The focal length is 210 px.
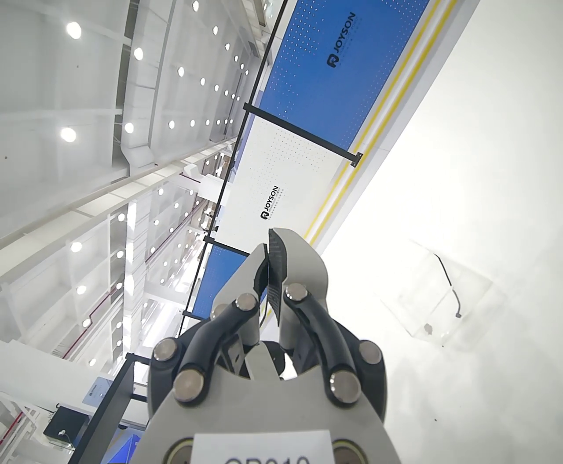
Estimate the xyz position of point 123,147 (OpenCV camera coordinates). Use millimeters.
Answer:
(-3394, -2074, 4841)

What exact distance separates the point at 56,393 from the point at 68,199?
3112 millimetres

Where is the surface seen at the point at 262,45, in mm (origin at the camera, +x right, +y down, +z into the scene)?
(-233, -6535, 6801)

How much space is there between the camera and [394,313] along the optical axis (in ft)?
1.040

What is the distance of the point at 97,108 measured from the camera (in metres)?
3.671

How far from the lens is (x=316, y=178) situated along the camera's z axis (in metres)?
2.076

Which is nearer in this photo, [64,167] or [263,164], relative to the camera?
[263,164]

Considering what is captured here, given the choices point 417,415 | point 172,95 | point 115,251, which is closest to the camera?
point 417,415

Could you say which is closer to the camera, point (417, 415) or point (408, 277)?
point (417, 415)

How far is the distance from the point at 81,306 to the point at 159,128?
15.473 ft

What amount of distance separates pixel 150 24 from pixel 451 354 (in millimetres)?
7040

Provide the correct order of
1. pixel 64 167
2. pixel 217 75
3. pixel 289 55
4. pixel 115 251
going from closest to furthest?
pixel 289 55, pixel 64 167, pixel 115 251, pixel 217 75

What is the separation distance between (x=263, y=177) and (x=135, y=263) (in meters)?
4.096

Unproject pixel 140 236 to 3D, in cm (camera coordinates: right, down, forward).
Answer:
(-290.4, 1.3, 477.8)

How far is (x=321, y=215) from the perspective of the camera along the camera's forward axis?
2259mm

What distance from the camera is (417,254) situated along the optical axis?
314 millimetres

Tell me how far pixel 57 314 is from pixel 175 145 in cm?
520.5

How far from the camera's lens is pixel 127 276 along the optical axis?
4645 millimetres

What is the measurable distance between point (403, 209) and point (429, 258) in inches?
4.79

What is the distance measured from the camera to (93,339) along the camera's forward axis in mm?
3766

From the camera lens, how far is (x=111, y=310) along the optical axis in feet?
13.728

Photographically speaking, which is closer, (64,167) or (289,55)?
(289,55)

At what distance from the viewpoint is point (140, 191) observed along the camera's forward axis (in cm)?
438.9
